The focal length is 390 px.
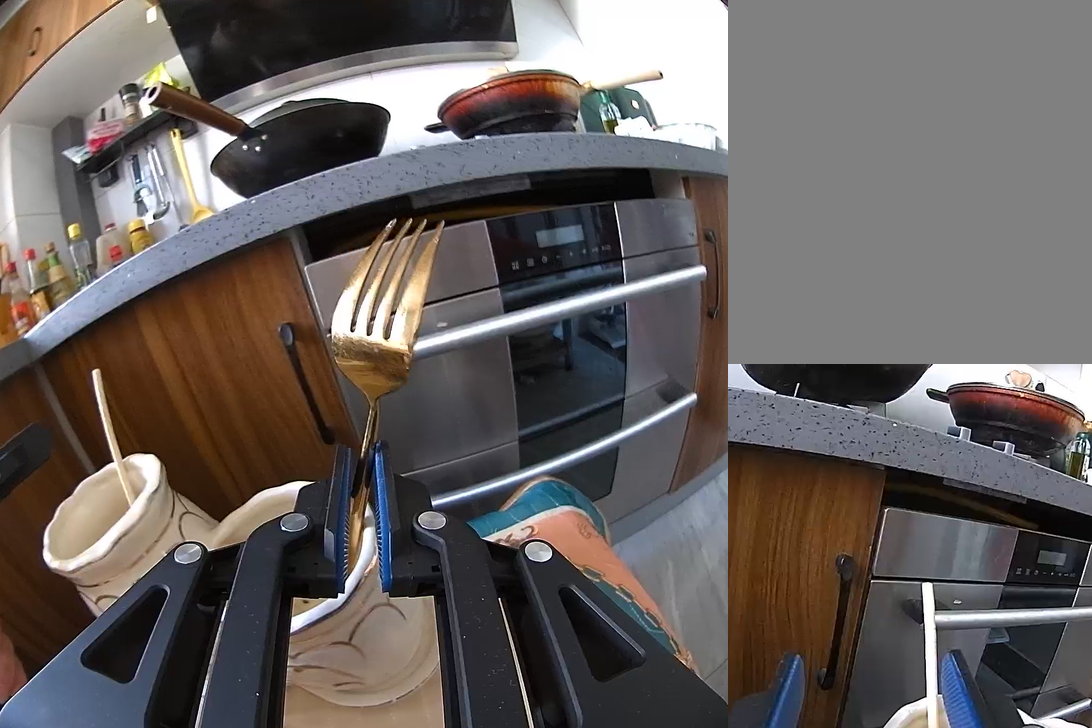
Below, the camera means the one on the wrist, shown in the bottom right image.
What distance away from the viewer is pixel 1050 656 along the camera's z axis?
0.642m

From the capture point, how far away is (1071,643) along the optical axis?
666 mm

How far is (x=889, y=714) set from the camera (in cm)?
48.3

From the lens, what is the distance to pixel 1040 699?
0.673m

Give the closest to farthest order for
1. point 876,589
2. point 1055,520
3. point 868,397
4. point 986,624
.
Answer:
point 876,589 < point 986,624 < point 868,397 < point 1055,520

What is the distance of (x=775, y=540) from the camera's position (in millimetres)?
346

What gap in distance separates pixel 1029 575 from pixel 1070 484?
0.461ft

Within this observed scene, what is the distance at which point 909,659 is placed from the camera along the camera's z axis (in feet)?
1.539

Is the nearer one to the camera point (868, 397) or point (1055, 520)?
point (868, 397)

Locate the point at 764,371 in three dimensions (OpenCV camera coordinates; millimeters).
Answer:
(-224, -281, 550)

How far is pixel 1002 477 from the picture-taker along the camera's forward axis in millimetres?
429

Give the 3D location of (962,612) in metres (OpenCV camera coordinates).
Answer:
(0.061, 0.075, 0.442)

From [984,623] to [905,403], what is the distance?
2.359 ft

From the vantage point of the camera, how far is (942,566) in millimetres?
455

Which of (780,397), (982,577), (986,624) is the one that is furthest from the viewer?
(982,577)

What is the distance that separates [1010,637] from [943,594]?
6.61 inches

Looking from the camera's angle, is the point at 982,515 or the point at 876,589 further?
the point at 982,515

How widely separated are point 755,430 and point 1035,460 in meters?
0.708

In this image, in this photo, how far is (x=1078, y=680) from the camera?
0.733 m

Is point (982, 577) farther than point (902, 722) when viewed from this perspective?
Yes

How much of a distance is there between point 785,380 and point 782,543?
0.331m

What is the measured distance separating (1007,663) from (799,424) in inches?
18.39

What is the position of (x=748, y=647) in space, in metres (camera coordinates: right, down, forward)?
(-0.159, 0.101, 0.358)
